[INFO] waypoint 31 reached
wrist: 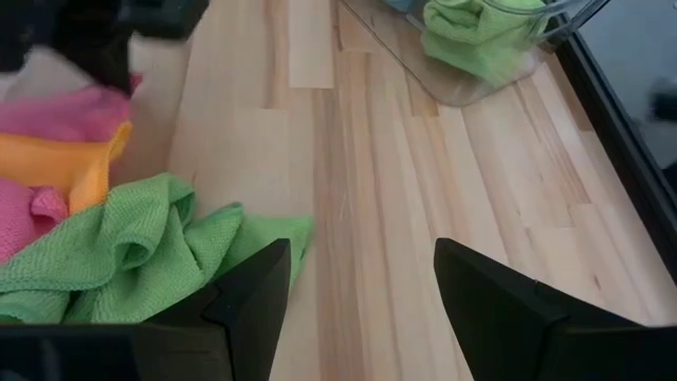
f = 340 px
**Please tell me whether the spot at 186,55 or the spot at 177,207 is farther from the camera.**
The spot at 186,55.

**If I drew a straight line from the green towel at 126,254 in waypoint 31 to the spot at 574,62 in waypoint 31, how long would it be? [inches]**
17.2 inches.

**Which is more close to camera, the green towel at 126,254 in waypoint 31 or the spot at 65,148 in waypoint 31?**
The green towel at 126,254 in waypoint 31.

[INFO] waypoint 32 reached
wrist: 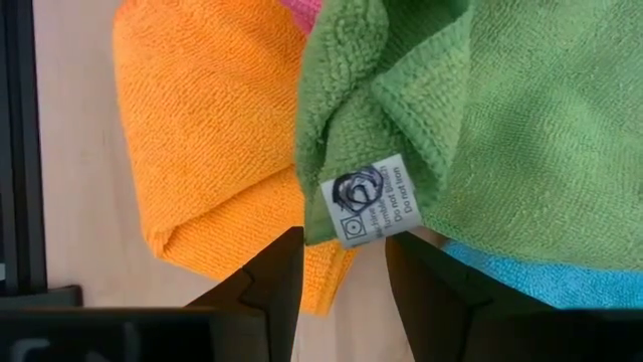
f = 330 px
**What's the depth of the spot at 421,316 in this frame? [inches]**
3.1 inches.

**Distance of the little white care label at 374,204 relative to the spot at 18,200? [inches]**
7.2 inches.

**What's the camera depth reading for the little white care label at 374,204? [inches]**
3.4 inches.

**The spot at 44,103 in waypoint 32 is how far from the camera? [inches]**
6.4 inches.

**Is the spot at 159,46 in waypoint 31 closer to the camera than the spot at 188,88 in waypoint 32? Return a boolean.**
False

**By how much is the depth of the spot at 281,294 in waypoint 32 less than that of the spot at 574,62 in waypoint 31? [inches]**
11.4 inches.

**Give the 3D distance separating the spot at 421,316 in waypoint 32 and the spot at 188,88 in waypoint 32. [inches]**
5.0 inches.

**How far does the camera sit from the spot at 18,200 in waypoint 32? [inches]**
6.4 inches.

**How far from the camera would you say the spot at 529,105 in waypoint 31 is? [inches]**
13.3 inches.

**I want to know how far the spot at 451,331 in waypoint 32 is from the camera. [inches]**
2.6 inches.

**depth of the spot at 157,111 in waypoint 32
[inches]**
5.6 inches.

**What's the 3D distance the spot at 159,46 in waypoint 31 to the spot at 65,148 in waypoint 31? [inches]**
6.0 inches.

